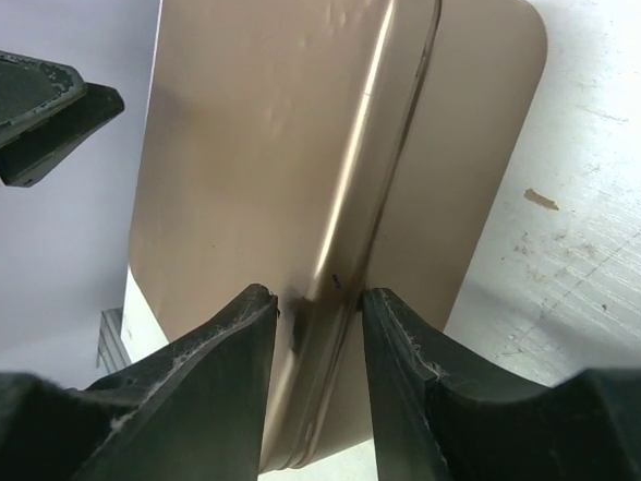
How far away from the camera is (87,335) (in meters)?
0.603

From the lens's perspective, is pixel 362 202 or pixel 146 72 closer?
pixel 362 202

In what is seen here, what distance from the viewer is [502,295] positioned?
0.540ft

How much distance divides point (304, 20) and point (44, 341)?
57.5 centimetres

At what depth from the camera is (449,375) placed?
7.8 cm

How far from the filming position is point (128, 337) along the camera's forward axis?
53.0 cm

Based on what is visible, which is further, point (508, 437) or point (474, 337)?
point (474, 337)

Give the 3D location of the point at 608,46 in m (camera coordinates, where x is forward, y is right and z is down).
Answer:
(0.134, 0.084, -0.056)

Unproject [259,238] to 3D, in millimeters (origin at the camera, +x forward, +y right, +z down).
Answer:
(157, -20, -1)

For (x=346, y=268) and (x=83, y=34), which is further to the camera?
(x=83, y=34)

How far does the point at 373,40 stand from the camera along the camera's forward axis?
0.377ft

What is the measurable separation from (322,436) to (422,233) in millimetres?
74

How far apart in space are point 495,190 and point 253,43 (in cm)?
9.8

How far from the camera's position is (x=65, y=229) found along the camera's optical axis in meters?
0.523

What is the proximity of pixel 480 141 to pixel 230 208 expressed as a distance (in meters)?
0.090

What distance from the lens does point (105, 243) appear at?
0.557m

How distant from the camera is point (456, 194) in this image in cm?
15.0

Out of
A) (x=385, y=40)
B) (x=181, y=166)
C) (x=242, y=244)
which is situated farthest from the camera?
(x=181, y=166)

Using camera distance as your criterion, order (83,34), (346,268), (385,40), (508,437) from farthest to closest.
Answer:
1. (83,34)
2. (346,268)
3. (385,40)
4. (508,437)

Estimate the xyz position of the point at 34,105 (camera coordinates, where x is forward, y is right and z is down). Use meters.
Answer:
(0.200, -0.121, -0.057)

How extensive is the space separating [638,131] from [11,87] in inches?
9.11

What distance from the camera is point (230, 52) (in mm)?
177

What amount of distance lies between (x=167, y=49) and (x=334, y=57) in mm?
137
